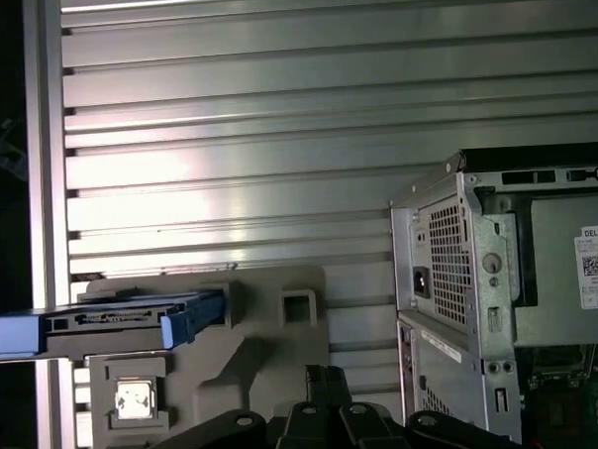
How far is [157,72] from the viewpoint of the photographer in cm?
37.6

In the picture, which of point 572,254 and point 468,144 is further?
point 468,144

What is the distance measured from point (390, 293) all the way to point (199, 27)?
1.019 feet

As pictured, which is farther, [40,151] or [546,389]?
[40,151]

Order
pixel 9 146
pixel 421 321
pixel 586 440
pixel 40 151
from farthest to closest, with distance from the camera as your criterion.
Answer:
pixel 9 146
pixel 40 151
pixel 586 440
pixel 421 321

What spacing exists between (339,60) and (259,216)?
0.543ft

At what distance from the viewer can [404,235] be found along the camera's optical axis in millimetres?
346

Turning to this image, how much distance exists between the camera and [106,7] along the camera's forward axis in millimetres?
382

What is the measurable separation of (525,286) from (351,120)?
0.224 m

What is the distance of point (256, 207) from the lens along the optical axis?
14.36 inches

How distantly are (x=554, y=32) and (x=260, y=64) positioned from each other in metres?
0.282

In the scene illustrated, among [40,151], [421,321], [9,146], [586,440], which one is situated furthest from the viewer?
[9,146]

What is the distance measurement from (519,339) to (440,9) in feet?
1.048

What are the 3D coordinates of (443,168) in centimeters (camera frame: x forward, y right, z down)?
(21.8, 8.0, -3.1)

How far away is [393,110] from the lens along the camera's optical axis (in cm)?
36.9

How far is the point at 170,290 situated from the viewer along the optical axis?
354 millimetres

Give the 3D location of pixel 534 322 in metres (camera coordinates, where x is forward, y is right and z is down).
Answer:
(0.198, 0.121, 0.050)

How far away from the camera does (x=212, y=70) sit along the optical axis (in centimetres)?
37.5

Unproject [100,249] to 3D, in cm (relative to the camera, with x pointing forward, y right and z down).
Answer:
(36.4, -18.6, 2.3)

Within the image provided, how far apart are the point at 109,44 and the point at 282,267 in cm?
27.2

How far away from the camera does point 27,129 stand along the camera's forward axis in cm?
37.3

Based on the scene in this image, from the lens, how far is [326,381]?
0.470 ft

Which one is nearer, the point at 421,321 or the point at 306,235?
the point at 421,321
